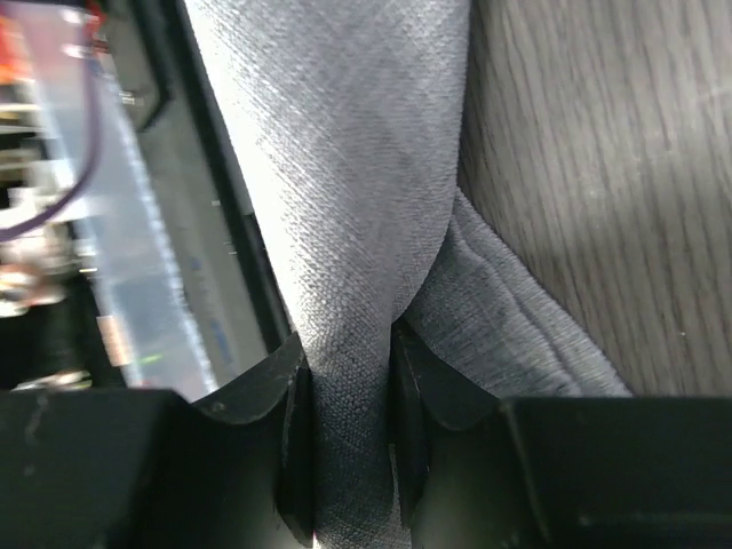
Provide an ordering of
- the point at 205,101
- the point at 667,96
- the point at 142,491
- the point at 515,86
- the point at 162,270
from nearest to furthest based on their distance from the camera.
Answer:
the point at 142,491
the point at 667,96
the point at 515,86
the point at 205,101
the point at 162,270

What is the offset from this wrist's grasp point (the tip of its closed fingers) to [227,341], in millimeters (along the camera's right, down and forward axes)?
(-89, 26, 141)

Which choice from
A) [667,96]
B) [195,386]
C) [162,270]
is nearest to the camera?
[667,96]

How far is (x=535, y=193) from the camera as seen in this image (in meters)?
0.099

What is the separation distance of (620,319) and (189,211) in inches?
9.79

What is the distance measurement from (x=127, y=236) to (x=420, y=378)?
0.414m

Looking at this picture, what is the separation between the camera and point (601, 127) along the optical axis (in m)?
0.085

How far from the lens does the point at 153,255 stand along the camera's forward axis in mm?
368

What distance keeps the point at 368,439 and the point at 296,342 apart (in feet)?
0.097

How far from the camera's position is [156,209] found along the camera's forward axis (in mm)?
324

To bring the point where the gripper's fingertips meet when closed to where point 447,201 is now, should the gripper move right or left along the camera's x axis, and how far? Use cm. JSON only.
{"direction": "right", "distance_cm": 2.2}

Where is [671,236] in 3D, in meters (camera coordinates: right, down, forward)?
(0.056, -0.007, 0.081)

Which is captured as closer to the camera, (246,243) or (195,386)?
(246,243)

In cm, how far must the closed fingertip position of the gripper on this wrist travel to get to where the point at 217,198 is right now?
13.3

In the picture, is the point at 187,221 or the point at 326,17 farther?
the point at 187,221

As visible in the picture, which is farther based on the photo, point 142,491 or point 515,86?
point 515,86

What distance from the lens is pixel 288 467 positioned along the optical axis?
0.070 m

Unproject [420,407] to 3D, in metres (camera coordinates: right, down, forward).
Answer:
(0.009, 0.022, 0.074)

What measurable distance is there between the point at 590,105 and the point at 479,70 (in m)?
0.027

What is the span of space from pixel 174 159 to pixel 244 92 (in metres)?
0.201

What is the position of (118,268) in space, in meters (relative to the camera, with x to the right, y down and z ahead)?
(-0.283, -0.007, 0.505)

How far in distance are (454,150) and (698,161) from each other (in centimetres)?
4.7

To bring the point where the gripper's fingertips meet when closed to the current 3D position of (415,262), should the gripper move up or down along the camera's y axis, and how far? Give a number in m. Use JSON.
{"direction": "up", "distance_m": 0.021}

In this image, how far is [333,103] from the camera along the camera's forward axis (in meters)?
0.091

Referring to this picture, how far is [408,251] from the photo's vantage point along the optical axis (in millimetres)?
105

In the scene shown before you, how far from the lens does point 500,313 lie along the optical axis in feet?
0.353

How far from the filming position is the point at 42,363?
845 mm
